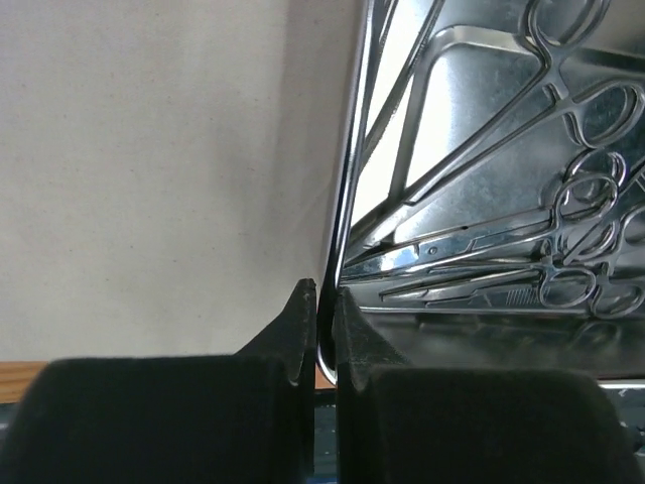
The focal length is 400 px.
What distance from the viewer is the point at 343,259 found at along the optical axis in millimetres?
163

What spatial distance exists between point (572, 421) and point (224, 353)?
0.547 ft

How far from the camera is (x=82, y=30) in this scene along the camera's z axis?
11.8cm

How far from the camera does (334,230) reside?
158 millimetres

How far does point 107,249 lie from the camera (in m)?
0.149

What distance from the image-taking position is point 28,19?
0.376 feet

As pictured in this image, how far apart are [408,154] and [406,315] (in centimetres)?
7.3

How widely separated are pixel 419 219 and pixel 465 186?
0.022 metres

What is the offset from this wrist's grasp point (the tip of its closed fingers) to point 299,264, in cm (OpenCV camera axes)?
(-1.1, -1.0, 1.6)

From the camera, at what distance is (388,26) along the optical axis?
12.8 centimetres

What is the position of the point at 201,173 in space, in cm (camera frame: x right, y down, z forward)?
(-4.6, -2.6, 14.2)

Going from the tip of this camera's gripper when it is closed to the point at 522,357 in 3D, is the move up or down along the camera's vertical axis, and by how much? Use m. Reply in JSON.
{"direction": "down", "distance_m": 0.033}

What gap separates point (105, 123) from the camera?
13.0 cm

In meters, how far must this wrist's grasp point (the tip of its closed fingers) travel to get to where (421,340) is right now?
0.054

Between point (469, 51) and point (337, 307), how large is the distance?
0.098 meters

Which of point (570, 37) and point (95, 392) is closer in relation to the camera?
point (95, 392)

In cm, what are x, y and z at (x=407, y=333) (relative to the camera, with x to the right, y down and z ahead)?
(3.5, 3.9, 17.5)

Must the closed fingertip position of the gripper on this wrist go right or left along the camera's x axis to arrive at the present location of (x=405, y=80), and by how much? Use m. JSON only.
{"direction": "right", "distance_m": 0.027}

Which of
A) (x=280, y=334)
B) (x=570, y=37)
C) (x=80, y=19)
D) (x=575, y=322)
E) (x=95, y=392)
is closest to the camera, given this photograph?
(x=95, y=392)

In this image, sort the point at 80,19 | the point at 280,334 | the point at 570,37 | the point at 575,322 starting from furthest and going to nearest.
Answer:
1. the point at 575,322
2. the point at 570,37
3. the point at 80,19
4. the point at 280,334

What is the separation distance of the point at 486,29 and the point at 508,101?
27 mm

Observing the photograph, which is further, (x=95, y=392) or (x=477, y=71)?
(x=477, y=71)

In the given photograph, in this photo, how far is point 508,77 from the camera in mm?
140

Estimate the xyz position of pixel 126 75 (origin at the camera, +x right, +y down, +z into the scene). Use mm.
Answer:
(-65, -54, 124)

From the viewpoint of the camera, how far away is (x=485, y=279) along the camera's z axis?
0.179m

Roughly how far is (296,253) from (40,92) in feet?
0.334
